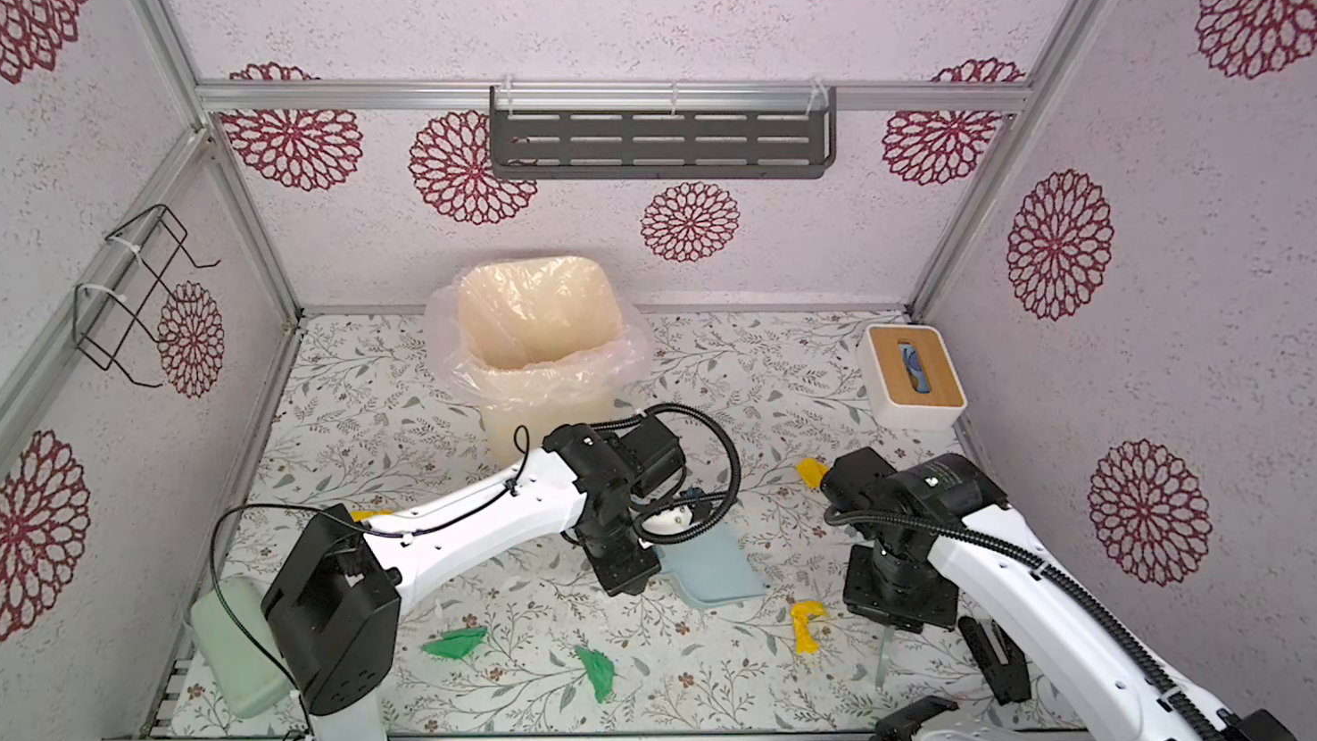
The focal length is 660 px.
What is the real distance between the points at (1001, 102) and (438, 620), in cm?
106.9
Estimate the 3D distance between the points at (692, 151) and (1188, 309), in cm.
60.8
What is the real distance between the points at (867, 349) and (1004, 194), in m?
0.313
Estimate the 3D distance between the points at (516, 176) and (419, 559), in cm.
75.4
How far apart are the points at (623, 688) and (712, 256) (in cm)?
73.5
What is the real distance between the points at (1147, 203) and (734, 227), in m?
0.548
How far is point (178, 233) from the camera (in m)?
0.862
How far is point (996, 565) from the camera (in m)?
0.488
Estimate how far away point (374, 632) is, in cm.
44.7
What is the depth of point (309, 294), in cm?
124.6
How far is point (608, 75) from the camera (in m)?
0.937
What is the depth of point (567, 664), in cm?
84.5
